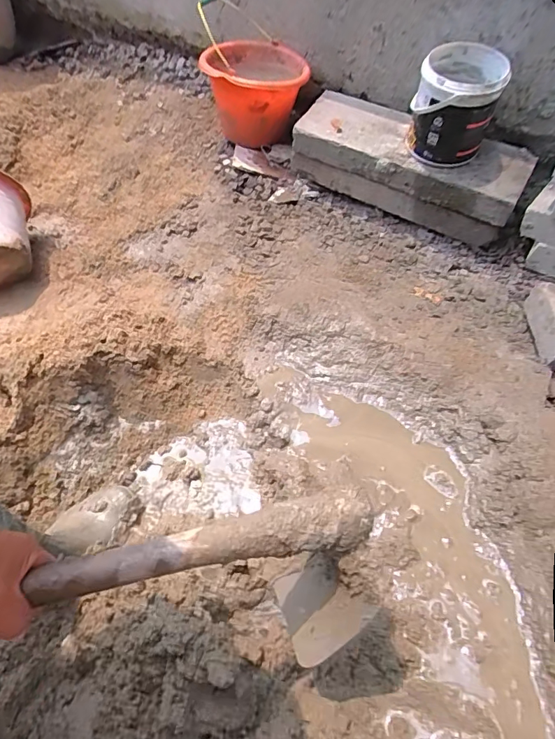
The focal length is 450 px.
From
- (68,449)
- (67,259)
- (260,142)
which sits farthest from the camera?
(260,142)

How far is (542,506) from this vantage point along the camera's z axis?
73.5 centimetres

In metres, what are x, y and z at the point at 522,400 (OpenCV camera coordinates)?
(0.465, 0.059, 0.862)

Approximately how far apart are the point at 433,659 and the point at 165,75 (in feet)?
6.562

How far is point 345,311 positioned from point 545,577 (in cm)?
59.9

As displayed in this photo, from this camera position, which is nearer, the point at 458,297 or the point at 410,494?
the point at 410,494

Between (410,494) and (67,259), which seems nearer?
(410,494)

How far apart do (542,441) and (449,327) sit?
336 millimetres

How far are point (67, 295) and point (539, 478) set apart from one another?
1.095m

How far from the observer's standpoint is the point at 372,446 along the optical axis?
0.890 meters

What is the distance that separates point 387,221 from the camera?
1.329m

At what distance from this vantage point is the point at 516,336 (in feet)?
3.525

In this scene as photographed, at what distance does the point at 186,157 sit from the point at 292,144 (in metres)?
0.345

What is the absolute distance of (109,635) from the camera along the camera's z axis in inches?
25.93

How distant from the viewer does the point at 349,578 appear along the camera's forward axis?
48.9 centimetres

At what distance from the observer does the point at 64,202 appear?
1391 millimetres

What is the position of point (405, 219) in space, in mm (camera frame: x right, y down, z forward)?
(374, -439, 1331)

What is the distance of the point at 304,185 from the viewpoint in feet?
4.537

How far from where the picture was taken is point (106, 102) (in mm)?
1728

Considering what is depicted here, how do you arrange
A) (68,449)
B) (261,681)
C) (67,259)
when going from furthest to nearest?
(67,259) → (68,449) → (261,681)

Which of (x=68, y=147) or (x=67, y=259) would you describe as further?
(x=68, y=147)

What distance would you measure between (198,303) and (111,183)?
0.643m

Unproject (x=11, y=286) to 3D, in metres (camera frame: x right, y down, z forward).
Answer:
(-0.701, -0.220, 1.197)
